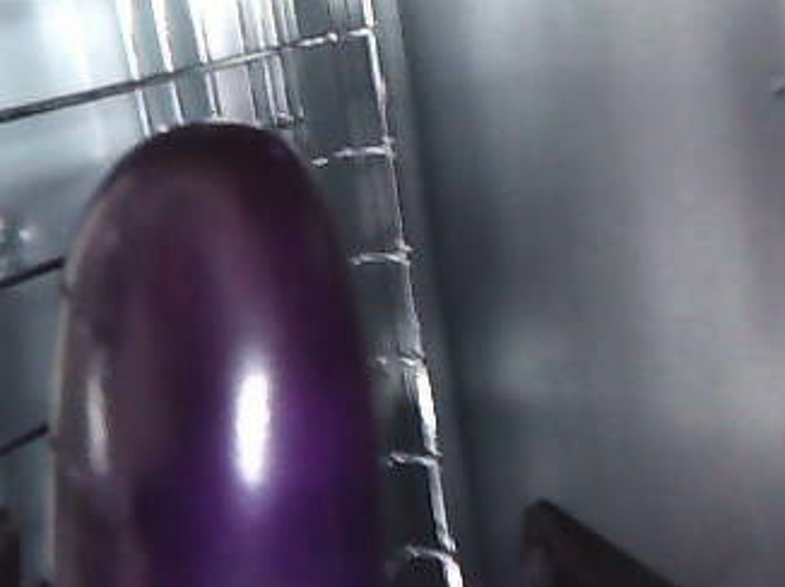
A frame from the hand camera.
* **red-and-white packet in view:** false
* **eggplant in frame:** true
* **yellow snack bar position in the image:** not in view
